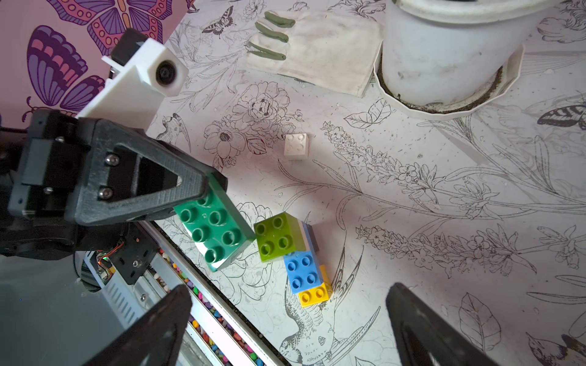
Of the two, the loose square white brick at 297,145 and the long dark green studded brick at 215,234, the farther is the loose square white brick.
Measured from the camera, the half-built brick giraffe is 173 millimeters away.
For the floral-print table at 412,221 versus the round white plastic plant pot, closer to the camera is the round white plastic plant pot.
From the long dark green studded brick at 215,234 to the half-built brick giraffe at 276,237 it is 54 millimeters.
